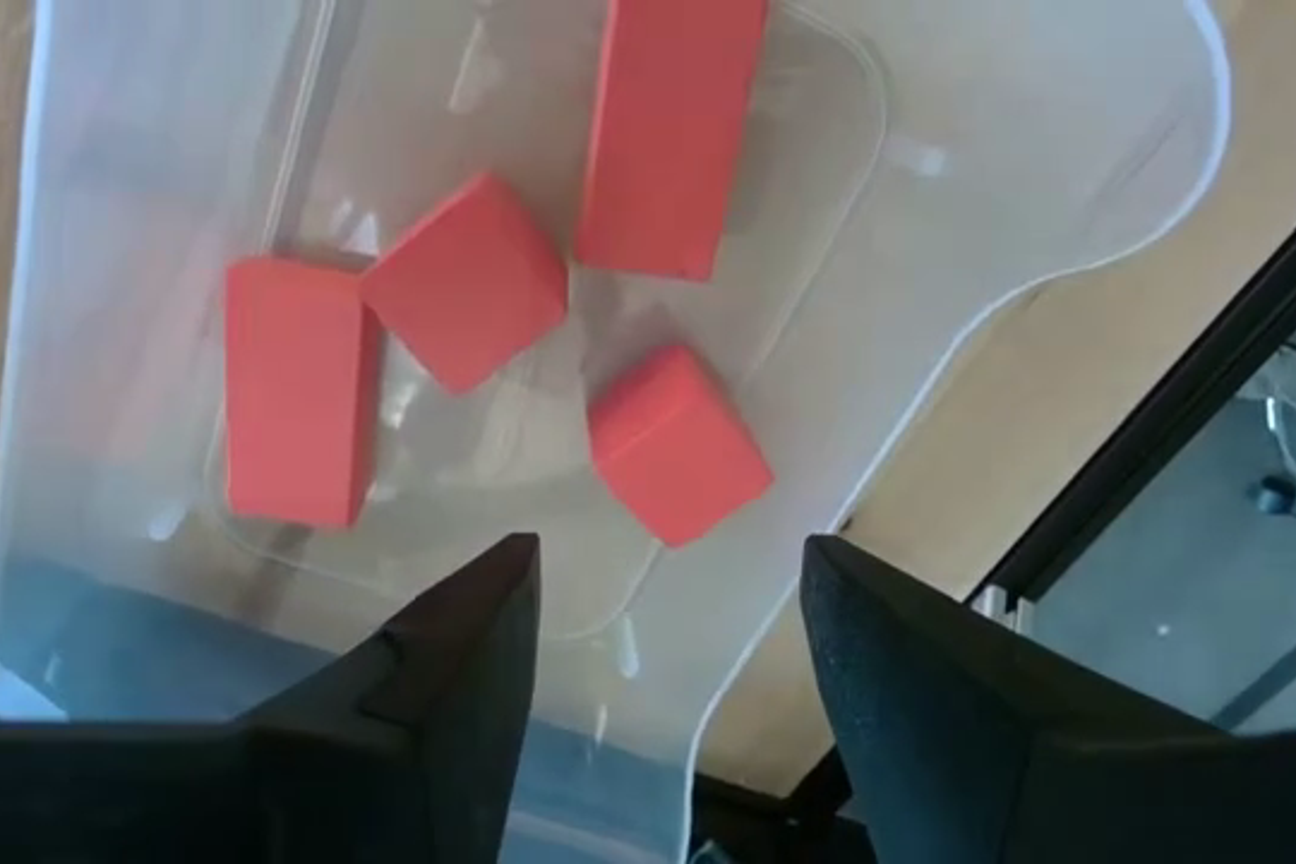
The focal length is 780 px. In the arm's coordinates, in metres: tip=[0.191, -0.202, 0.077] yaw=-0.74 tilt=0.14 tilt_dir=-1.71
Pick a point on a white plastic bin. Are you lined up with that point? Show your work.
White plastic bin: at (987, 135)
Going straight down, the gripper lands at: (630, 372)
Error right in the image ≈ 0.083 m
Error up in the image ≈ 0.049 m
Image right, in the arm's axes = (cos(yaw), sin(yaw)) = (cos(-0.74), sin(-0.74)) = (0.738, -0.674)
Image up, in the arm's axes = (-sin(yaw), cos(yaw)) = (0.674, 0.738)
Move = error right · image right + error up · image up = 0.083 · (0.738, -0.674) + 0.049 · (0.674, 0.738) = (0.094, -0.020) m
Target = tip + move = (0.191, -0.202) + (0.094, -0.020) = (0.285, -0.222) m
Length of the move = √(0.094² + (-0.020)²) = 0.096 m
Lined up (within 0.02 m)? 0.096 ≥ 0.02, so no
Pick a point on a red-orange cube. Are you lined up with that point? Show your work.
Red-orange cube: at (301, 327)
Going straight down, the gripper lands at: (630, 372)
Error right in the image ≈ -0.071 m
Error up in the image ≈ 0.014 m
Image right, in the arm's axes = (cos(yaw), sin(yaw)) = (cos(-0.74), sin(-0.74)) = (0.738, -0.674)
Image up, in the arm's axes = (-sin(yaw), cos(yaw)) = (0.674, 0.738)
Move = error right · image right + error up · image up = -0.071 · (0.738, -0.674) + 0.014 · (0.674, 0.738) = (-0.043, 0.058) m
Target = tip + move = (0.191, -0.202) + (-0.043, 0.058) = (0.148, -0.144) m
Length of the move = √((-0.043)² + 0.058²) = 0.072 m
Lined up (within 0.02 m)? 0.072 ≥ 0.02, so no
